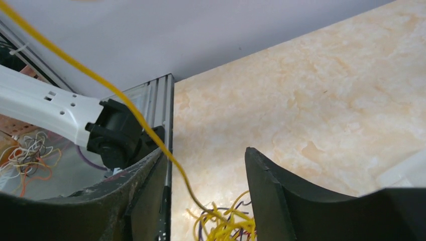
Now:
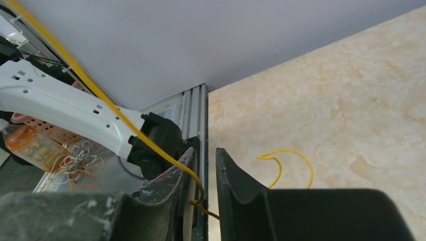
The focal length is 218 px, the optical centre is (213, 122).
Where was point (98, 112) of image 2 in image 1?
[50, 99]
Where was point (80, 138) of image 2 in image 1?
[33, 128]
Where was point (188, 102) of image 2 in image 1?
[154, 92]
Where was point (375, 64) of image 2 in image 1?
[327, 60]
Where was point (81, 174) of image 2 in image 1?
[34, 167]
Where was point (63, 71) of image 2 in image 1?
[11, 53]
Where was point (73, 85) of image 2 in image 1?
[22, 71]
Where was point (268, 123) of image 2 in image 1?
[231, 113]
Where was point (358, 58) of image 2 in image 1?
[314, 54]
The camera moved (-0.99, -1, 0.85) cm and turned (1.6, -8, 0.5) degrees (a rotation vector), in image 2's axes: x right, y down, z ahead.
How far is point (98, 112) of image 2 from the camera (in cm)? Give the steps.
Same point in image 1: (50, 99)
Lens distortion: small
With the camera's turn undone = (50, 99) rotated by (-1.6, 8, -0.5) degrees = (93, 108)
Parallax in x = 93 − 98 = -5 px, too small to triangulate
Depth by eye ≈ 32.1 cm
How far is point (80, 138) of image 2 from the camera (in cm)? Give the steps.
Same point in image 1: (33, 128)
Lens distortion: small
With the camera's turn undone = (33, 128) rotated by (-1.6, 8, -0.5) degrees = (79, 135)
Parallax in y = 135 − 138 = -3 px, too small to triangulate
Depth by eye ≈ 74.2 cm
